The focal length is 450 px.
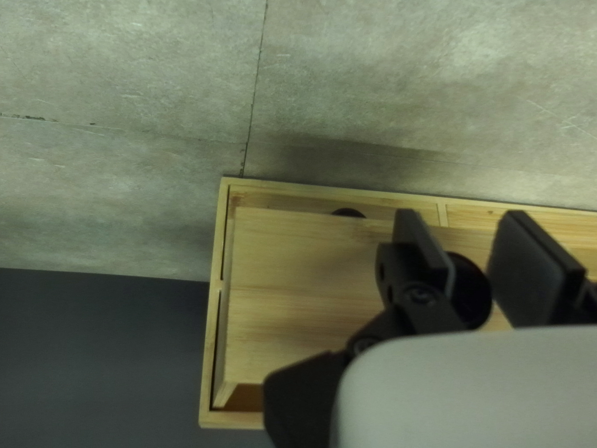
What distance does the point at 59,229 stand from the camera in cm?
41.9

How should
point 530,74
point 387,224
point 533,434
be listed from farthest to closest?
point 530,74
point 387,224
point 533,434

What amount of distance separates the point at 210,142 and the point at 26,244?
288 mm

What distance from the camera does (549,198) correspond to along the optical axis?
1.158 ft

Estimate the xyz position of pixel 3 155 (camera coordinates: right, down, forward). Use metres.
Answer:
(-0.204, -0.047, 0.304)

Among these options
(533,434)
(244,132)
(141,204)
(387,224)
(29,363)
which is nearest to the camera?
(533,434)

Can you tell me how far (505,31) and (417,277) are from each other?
14.4cm

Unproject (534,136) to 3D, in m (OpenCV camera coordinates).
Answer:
(0.145, -0.054, 0.283)

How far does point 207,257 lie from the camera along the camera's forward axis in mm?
481

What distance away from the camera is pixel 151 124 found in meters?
0.270

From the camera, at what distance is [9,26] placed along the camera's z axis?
0.672 feet

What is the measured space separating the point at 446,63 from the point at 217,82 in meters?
0.116

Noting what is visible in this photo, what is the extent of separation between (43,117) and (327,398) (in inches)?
9.98

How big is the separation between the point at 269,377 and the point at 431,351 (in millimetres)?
39

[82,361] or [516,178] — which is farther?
[82,361]

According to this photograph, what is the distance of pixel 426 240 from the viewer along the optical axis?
134mm

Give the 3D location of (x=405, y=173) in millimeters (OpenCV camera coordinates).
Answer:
(76, -36, 322)

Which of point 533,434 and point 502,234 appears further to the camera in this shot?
point 502,234

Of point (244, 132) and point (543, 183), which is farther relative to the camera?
point (543, 183)

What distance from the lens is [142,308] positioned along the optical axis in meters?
0.551

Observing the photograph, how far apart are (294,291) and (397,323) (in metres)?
0.067

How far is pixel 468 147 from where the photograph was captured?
0.293m

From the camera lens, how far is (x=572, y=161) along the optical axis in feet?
1.006
